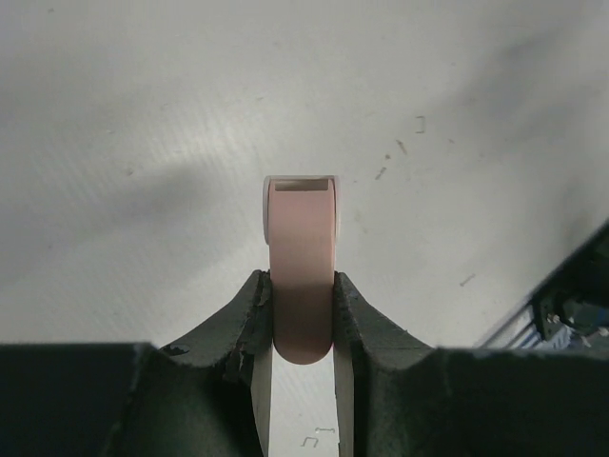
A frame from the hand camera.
depth excess of the spot at 577,93 over the spot at 323,427: 8 centimeters
camera range to the spot at 177,222: 23 centimeters
straight-line distance the spot at 119,205 to the spot at 51,327: 8 centimeters
farther object (the spot at 232,318 | the spot at 119,205): the spot at 119,205
the spot at 51,327 distance to camera: 20 centimeters
the spot at 401,275 depth: 32 centimeters
